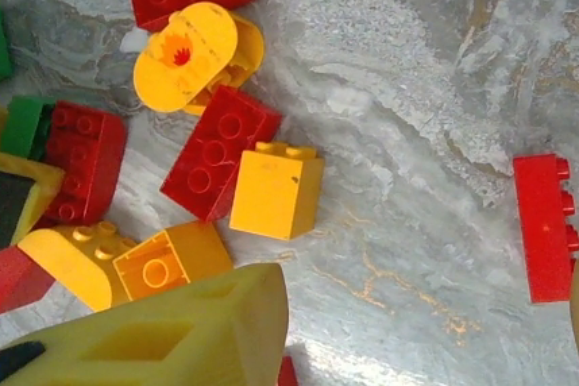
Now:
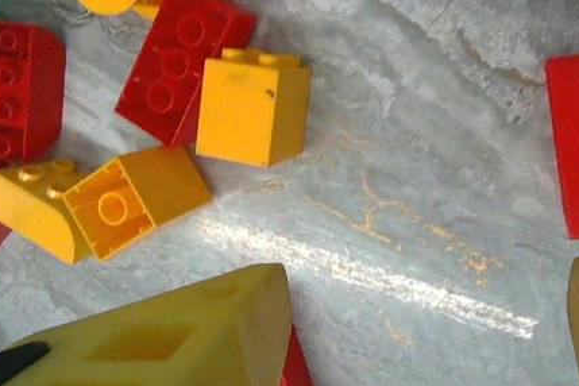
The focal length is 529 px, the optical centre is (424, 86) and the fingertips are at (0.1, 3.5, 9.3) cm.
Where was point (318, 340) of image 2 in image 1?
out of view
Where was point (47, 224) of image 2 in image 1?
[91, 280]
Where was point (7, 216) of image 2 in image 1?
[55, 267]
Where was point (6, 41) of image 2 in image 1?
[83, 125]
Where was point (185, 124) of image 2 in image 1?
[219, 203]
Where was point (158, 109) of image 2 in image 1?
[197, 190]
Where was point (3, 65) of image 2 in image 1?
[77, 144]
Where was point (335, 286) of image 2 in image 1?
[335, 347]
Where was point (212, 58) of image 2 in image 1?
[248, 150]
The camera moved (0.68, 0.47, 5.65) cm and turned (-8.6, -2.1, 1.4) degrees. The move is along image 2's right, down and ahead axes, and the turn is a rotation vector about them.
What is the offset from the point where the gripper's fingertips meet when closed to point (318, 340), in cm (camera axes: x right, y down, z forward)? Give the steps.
Match in image 1: out of view, so can't triangulate
Depth by eye ≈ 23.6 cm
Right of the camera = (x - centre x) × depth / focal length = (318 - 424) × 23.6 / 529 = -4.7 cm
Down from the camera = (y - centre y) × depth / focal length = (340 - 86) × 23.6 / 529 = 11.3 cm
Offset = (right, down, depth) - fingertips = (-4.7, 11.3, 23.6) - (0.1, 3.5, 9.3) = (-4.8, 7.8, 14.3) cm
Between the fingers? no
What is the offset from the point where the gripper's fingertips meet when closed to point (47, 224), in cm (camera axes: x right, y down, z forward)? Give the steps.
Match in image 1: (91, 280)
Lens distortion: small
Without the rotation = (91, 280) rotated by (8.6, 2.1, -1.4) degrees = (134, 198)
Shift in x = 134 - 47 = 87 px
Pixels from centre = 134 - 424 = -290 px
Depth = (focal length × move right - pixels from centre × move ahead) / shift = (529 × 0.68 - (-290) × 5.65) / 87 = (359.72 - (-1638.5)) / 87 = 1998.22 / 87 = 23.0 cm
Right of the camera ≈ -16.6 cm
Down from the camera ≈ 6.1 cm
Offset = (right, down, depth) - fingertips = (-16.6, 6.1, 23.0) - (0.1, 3.5, 9.3) = (-16.7, 2.6, 13.7) cm
Between the fingers? no
